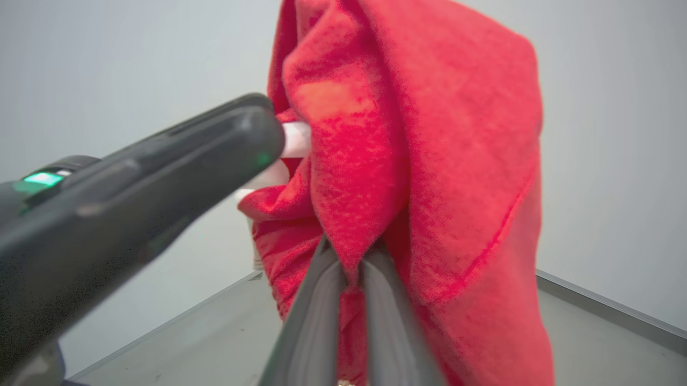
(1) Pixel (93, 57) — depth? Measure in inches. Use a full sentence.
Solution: Seen from the camera, pixel (93, 57) lies at a depth of 17.9 inches.
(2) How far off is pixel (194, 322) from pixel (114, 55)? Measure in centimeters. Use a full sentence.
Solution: The real-world distance between pixel (114, 55) and pixel (194, 322) is approximately 64.8 centimeters.
